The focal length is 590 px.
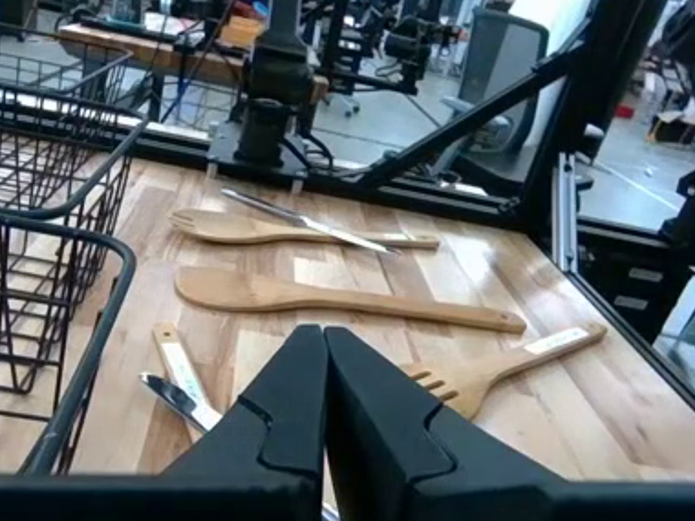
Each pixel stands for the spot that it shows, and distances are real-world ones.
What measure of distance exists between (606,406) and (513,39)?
2.096 m

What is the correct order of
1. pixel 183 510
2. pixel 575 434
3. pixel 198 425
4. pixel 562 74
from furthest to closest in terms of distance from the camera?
pixel 562 74, pixel 575 434, pixel 198 425, pixel 183 510

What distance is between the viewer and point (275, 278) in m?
0.495

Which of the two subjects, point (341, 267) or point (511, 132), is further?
point (511, 132)

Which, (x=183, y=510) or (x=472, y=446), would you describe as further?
(x=472, y=446)

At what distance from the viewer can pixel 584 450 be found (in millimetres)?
425

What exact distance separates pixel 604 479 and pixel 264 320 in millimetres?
249

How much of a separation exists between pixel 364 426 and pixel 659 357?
0.604 meters

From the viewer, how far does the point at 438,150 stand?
31.56 inches

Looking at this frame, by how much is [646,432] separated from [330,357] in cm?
45.2

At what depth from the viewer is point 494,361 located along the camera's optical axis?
1.592ft

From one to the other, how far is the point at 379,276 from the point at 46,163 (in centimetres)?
37.0

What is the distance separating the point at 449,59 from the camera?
387.9 cm

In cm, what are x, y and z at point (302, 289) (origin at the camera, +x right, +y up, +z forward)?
(-3.9, -2.4, 49.6)

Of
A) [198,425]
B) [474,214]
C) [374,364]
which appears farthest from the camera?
[474,214]

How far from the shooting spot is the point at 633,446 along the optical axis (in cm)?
44.6

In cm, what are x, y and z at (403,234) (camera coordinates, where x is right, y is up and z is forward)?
(6.3, 3.1, 72.0)

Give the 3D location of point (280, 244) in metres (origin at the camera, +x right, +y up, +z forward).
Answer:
(-0.070, 0.017, 0.609)

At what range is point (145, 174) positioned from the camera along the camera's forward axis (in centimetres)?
68.5

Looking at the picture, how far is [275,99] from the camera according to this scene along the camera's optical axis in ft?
2.362

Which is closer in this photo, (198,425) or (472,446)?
(472,446)

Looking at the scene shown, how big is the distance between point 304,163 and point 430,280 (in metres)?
0.271

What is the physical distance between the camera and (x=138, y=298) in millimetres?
430
